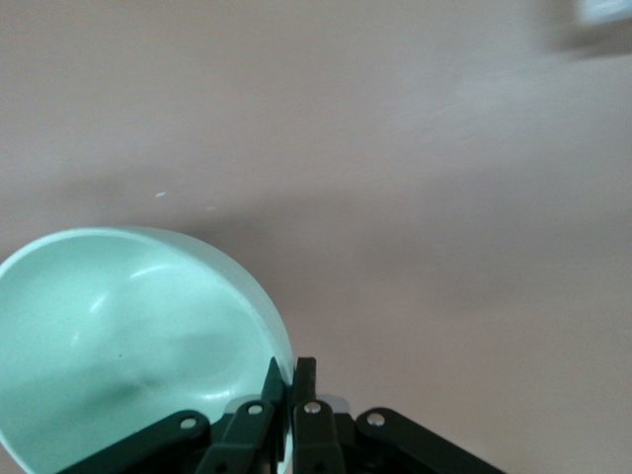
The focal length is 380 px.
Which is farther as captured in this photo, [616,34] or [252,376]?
[616,34]

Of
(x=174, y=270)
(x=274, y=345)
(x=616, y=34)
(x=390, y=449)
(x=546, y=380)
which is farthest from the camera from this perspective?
(x=546, y=380)

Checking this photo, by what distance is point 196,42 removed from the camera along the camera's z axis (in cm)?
37.7

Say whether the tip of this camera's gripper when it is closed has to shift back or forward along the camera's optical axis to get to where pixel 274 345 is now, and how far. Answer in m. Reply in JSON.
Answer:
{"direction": "back", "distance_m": 0.028}

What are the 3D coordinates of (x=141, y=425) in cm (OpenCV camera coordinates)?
(-8.6, 9.1, 18.5)

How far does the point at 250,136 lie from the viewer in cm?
39.1

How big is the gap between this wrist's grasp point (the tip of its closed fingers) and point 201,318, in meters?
0.051

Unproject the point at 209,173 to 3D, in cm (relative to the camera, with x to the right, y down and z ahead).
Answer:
(-11.6, -6.9, 40.6)

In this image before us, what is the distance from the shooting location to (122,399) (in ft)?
0.601

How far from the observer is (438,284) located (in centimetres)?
39.9

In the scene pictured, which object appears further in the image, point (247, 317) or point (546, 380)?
point (546, 380)

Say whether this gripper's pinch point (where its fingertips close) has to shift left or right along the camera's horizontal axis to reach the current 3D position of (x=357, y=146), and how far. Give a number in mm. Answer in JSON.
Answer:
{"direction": "right", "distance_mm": 50}

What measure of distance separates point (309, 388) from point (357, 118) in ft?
0.971

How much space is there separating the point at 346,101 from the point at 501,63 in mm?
144

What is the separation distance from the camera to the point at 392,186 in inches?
15.07

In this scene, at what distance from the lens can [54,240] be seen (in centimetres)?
13.6

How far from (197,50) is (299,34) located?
0.340ft

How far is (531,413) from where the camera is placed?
1.364ft

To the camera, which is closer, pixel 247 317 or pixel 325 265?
pixel 247 317

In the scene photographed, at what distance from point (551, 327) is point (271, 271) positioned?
30.0cm

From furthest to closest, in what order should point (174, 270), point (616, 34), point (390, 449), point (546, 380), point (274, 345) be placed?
point (546, 380), point (616, 34), point (174, 270), point (274, 345), point (390, 449)

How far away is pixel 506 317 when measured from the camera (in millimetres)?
396

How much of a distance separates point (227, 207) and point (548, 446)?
0.443m

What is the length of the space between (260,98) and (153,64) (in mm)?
117

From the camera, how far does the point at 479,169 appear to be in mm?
367

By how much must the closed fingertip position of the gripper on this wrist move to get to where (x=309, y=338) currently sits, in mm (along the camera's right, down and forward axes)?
(1, 54, 271)

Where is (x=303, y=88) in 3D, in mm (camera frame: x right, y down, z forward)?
(-15, -147, 373)
